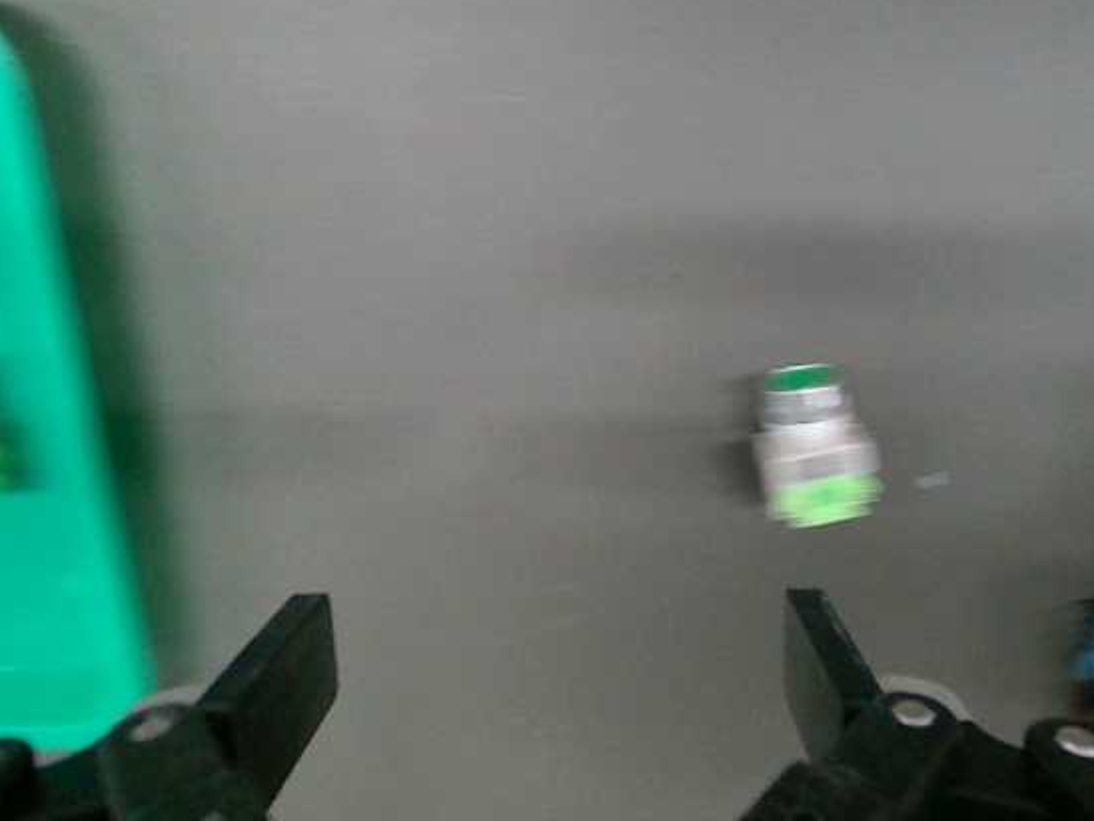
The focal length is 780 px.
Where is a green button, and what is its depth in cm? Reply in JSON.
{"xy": [815, 448], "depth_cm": 31.8}
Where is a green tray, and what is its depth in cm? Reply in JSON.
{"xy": [26, 460], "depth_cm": 34.3}
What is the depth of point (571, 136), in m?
0.30
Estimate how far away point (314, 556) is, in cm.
36.1
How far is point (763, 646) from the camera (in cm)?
37.9
